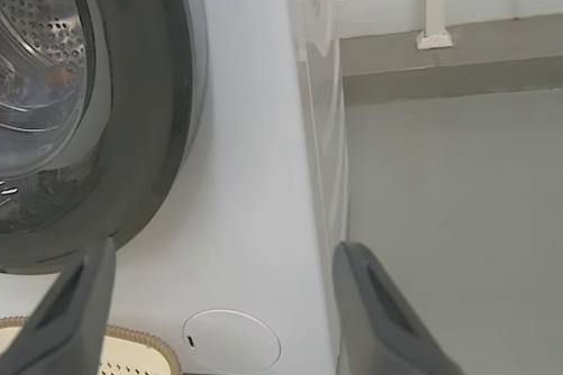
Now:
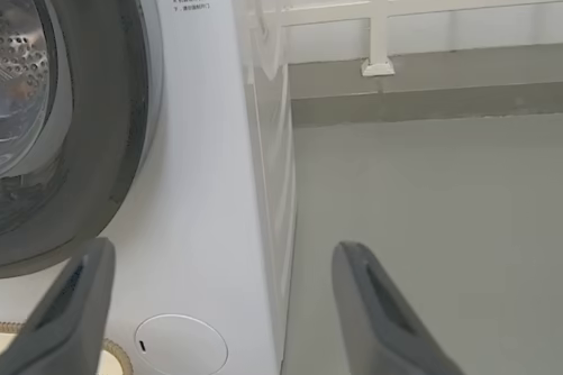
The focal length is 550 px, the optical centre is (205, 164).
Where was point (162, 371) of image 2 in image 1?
[212, 367]
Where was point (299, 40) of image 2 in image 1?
[349, 14]
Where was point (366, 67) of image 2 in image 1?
[422, 40]
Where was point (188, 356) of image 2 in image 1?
[239, 351]
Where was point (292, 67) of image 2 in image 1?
[343, 43]
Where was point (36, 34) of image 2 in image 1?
[74, 18]
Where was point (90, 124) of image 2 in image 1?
[131, 112]
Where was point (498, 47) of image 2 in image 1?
out of view
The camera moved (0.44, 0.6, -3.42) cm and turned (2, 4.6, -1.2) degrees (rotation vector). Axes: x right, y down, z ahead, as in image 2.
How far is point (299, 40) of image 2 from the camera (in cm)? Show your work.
In image 1: (349, 14)
Lens distortion: small
Without the rotation = (349, 14) rotated by (-2, -4.6, 1.2) degrees = (304, 39)
Disparity in x = 304 - 299 = 5 px, too small to triangulate
Estimated depth ≈ 125.2 cm
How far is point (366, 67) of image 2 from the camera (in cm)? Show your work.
In image 1: (422, 40)
Lens distortion: small
Without the rotation = (422, 40) rotated by (-2, -4.6, 1.2) degrees = (373, 67)
Disparity in x = 373 - 366 = 7 px, too small to triangulate
Estimated depth ≈ 121.0 cm
